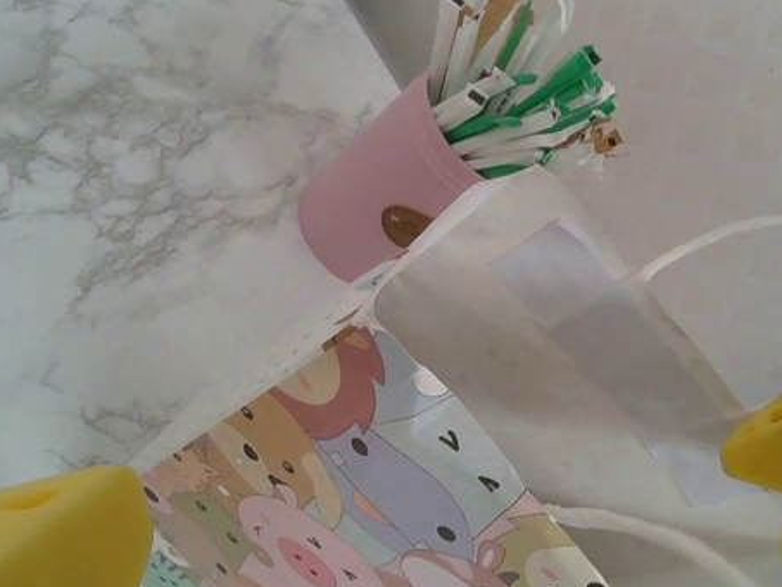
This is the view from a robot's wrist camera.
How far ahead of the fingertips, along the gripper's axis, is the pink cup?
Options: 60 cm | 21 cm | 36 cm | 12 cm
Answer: 36 cm
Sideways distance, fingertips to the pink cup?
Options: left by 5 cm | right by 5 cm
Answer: left by 5 cm
